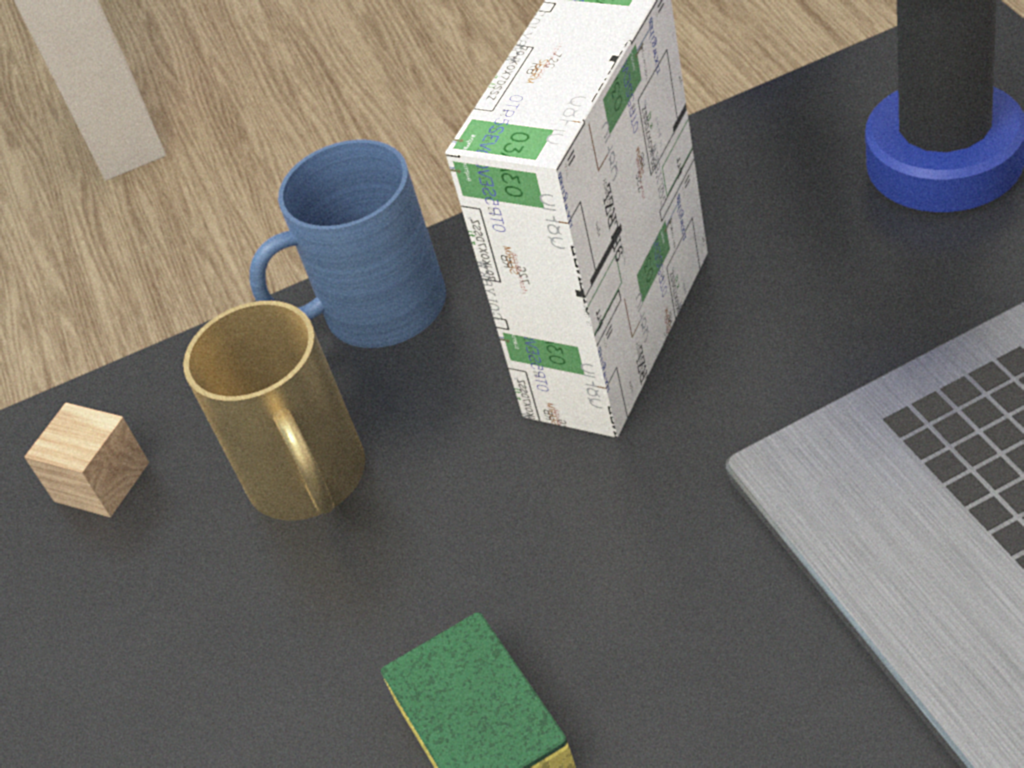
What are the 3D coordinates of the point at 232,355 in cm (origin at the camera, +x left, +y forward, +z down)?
(16.2, 91.1, -1.6)

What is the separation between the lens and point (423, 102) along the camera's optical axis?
8.042 ft

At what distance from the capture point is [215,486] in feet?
3.129

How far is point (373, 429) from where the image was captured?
0.959 metres

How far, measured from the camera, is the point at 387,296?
38.40 inches

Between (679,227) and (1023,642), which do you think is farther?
(679,227)

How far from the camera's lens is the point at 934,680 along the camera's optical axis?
2.498 feet

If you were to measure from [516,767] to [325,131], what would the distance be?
5.966 feet

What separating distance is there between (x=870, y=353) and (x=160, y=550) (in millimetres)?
433

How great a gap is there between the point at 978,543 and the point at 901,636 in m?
0.069

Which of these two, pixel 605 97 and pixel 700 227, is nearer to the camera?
pixel 605 97

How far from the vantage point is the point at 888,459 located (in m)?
0.854

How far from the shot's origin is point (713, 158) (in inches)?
41.88

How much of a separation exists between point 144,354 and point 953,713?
57.0 cm

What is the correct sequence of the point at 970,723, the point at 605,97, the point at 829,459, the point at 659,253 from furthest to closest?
the point at 659,253
the point at 829,459
the point at 605,97
the point at 970,723

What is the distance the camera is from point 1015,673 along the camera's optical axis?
0.755 m

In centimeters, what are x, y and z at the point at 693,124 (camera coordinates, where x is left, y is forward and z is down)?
(-12.6, 109.1, -18.0)
